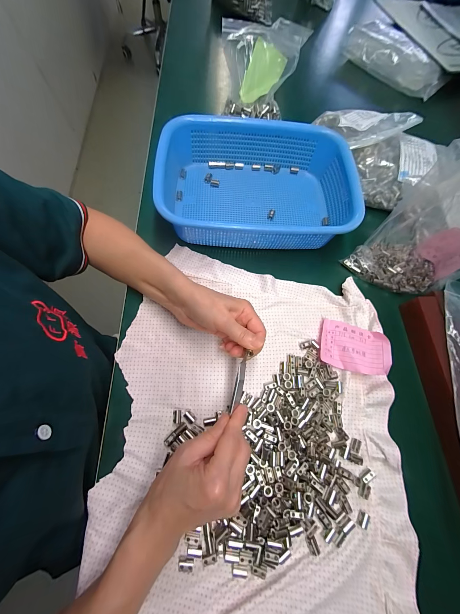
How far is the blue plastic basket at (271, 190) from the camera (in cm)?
36.5
